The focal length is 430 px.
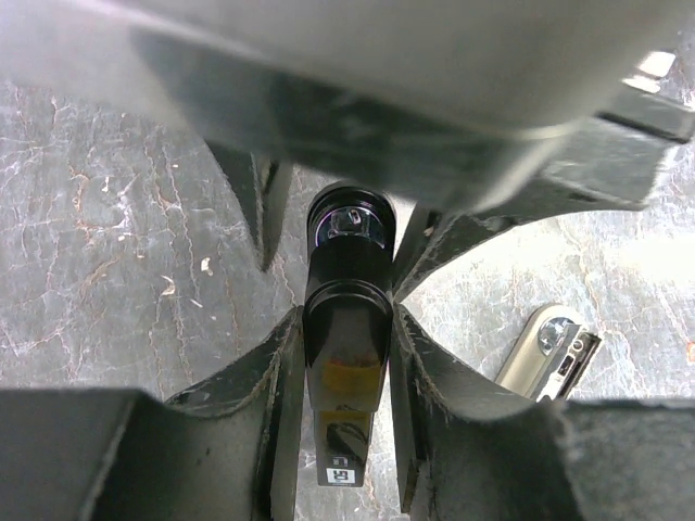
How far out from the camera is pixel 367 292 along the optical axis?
12.4cm

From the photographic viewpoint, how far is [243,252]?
0.255 m

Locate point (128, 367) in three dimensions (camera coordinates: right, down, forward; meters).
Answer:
(-0.129, 0.061, 0.242)

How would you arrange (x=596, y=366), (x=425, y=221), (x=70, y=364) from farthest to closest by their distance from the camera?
(x=596, y=366) → (x=70, y=364) → (x=425, y=221)

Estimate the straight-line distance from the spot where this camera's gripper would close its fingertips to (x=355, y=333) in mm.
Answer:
21

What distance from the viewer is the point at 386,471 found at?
58 mm

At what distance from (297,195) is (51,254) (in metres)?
0.146

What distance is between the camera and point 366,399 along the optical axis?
143 mm

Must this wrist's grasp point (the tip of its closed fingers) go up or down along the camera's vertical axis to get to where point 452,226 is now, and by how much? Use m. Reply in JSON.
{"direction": "up", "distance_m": 0.030}

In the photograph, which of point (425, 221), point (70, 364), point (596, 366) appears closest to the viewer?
point (425, 221)

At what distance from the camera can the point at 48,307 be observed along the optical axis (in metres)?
0.241

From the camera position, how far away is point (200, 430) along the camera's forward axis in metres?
0.033

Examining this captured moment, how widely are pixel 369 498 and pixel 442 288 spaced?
130 millimetres

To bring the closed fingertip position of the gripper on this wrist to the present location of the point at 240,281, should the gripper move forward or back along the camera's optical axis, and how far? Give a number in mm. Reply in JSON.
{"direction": "forward", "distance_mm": 104}

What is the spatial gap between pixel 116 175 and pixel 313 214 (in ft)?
0.496

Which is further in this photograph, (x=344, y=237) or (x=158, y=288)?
(x=158, y=288)

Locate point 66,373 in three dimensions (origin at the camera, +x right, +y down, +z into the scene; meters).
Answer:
(-0.162, 0.064, 0.238)

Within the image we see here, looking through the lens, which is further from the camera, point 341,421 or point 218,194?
point 218,194

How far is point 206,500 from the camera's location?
0.116ft

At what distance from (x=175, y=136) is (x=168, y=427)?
10.31 inches

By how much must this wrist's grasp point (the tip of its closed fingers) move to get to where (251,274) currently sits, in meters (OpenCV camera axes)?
(-0.059, -0.012, 0.105)

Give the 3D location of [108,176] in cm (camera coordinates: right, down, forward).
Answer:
(-14.7, -5.1, 25.3)

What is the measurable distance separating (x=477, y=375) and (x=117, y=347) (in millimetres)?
227

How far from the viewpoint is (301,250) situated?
0.258 meters

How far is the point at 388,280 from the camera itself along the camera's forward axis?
0.448 ft

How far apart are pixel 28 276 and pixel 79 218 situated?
4.3 cm
